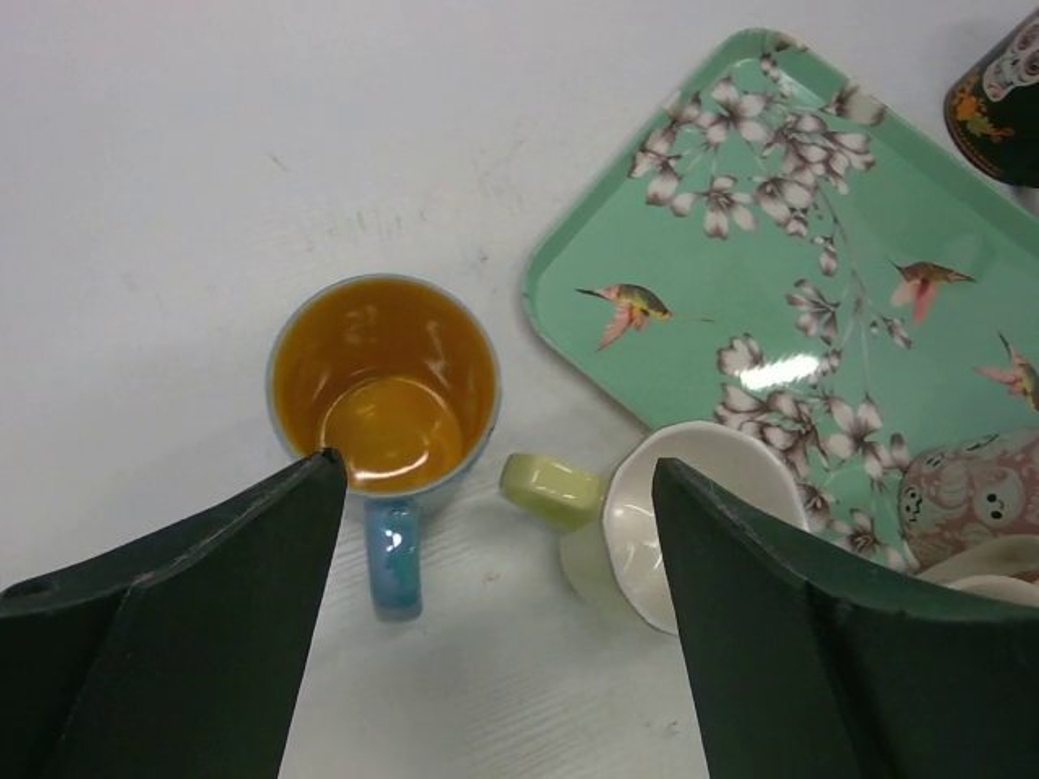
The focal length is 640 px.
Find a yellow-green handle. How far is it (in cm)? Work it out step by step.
Pixel: (560, 494)
Edges: (501, 473), (600, 510)
Span in pixels = √((600 - 501)² + (510 - 473)²) = 106 px
Physical span ≈ 4.1 cm
Depth = focal length · physical span / span in pixels = 640 · 4.1 / 106 = 24.8 cm
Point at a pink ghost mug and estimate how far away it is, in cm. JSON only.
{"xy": [968, 494], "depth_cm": 32.6}
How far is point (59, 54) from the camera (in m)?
0.367
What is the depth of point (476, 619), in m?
0.319
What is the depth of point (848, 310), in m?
0.406
